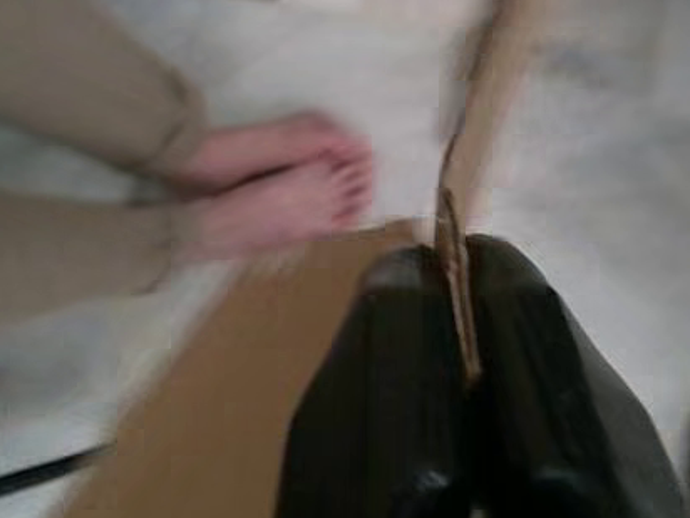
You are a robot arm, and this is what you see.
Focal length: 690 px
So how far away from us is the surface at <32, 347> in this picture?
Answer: Approx. 847 millimetres.
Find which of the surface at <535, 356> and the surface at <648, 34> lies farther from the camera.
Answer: The surface at <648, 34>.
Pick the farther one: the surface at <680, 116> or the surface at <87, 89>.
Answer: The surface at <680, 116>.
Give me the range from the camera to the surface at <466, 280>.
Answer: Approx. 80 millimetres.
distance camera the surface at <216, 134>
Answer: Approx. 681 millimetres.
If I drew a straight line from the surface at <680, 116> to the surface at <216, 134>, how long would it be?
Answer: Approx. 451 millimetres.
